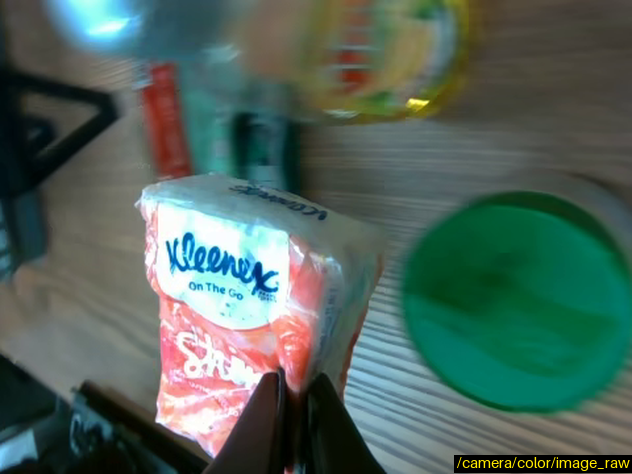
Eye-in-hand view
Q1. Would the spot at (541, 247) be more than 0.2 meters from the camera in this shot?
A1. no

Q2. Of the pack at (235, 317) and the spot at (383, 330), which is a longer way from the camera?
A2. the spot at (383, 330)

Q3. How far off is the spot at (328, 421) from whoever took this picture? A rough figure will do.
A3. approx. 0.07 meters

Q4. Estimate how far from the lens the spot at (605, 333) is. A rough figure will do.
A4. approx. 0.11 meters

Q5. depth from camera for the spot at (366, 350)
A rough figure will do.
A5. approx. 0.26 meters

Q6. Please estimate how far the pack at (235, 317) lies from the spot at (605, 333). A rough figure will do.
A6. approx. 0.09 meters

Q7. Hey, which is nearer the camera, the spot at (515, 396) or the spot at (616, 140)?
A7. the spot at (515, 396)

